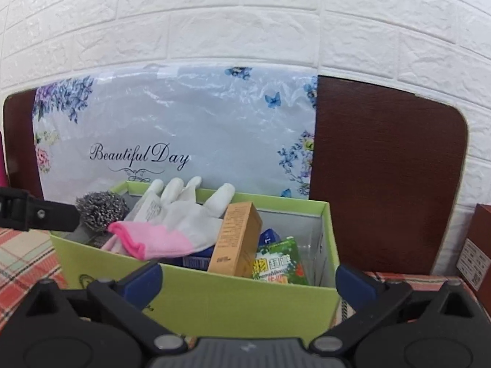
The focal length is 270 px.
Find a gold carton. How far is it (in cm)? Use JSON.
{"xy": [236, 243], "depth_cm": 21.8}
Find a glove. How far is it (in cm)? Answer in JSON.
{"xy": [174, 221], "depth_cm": 25.2}
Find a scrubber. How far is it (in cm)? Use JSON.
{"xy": [101, 210], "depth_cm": 26.3}
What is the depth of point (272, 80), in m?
0.287
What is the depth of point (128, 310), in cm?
6.8
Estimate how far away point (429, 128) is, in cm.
26.7
